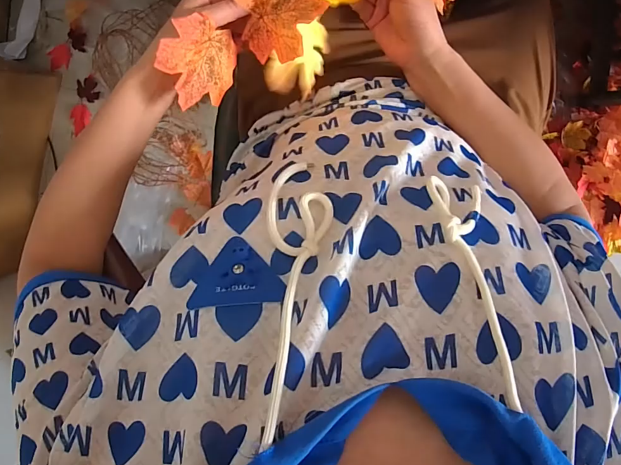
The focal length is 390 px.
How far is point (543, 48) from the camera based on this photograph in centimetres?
44.5

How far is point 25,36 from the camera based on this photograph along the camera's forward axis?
0.987 metres

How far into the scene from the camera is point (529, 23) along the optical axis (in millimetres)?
444

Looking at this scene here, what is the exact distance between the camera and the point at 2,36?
1000 millimetres

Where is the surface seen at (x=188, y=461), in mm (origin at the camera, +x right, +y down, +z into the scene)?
(-54, 106, 151)

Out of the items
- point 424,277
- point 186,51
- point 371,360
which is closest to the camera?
point 371,360

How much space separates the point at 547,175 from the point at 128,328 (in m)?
0.363

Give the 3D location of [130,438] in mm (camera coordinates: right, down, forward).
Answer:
(-91, 110, 167)

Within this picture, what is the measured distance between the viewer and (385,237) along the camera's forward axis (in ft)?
0.758

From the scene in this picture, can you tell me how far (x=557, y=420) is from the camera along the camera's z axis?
0.152 meters

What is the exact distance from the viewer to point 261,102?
42.9 centimetres

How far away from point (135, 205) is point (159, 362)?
3.037 feet

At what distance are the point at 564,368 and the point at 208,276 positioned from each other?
0.673ft

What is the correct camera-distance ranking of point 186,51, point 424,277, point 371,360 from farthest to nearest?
point 186,51
point 424,277
point 371,360

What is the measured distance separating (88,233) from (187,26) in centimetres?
19.1

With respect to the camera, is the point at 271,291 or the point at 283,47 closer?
the point at 271,291

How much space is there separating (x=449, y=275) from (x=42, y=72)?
1349mm

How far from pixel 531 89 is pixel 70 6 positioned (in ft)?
4.351

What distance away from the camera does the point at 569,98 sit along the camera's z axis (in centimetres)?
83.8

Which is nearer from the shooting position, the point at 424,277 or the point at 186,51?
the point at 424,277

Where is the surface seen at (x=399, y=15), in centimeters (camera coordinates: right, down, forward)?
(8.4, -19.8, 31.4)

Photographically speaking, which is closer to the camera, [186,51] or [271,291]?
[271,291]

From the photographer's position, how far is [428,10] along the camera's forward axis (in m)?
0.310
